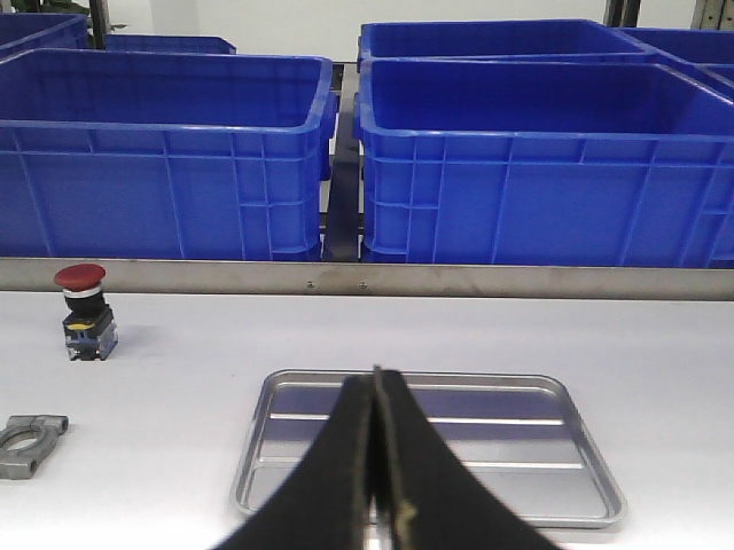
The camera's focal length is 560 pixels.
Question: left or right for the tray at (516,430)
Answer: Confirmed: right.

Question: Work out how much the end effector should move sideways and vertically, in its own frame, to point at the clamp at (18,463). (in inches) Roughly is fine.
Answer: Move the gripper 9 in to the left and 7 in down.

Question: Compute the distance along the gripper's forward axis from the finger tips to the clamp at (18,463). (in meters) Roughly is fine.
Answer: About 0.19 m, forward only.

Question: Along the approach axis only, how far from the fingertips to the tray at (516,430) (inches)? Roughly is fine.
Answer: Approximately 10 in.

